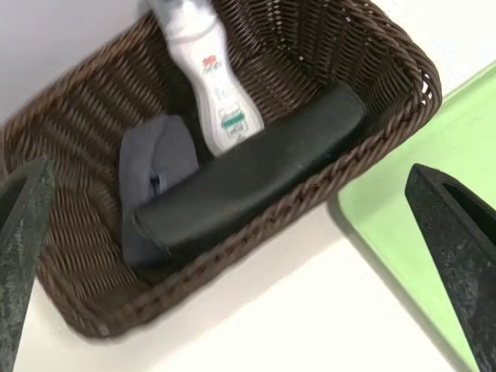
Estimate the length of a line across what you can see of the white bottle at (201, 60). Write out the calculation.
Actual span ≈ 3.7 cm
Edges: (181, 69), (227, 50)
Apparent span = √((227 - 181)² + (69 - 50)²) = 50 px
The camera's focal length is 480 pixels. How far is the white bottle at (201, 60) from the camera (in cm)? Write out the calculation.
Depth = focal length × actual span / apparent span = 480 × 3.7 / 50 = 35.5 cm
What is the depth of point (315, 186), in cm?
30.5
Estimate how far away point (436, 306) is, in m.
0.349
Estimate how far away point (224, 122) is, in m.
0.372
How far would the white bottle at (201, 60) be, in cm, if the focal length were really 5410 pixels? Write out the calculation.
Depth = focal length × actual span / apparent span = 5410 × 3.7 / 50 = 400.3 cm
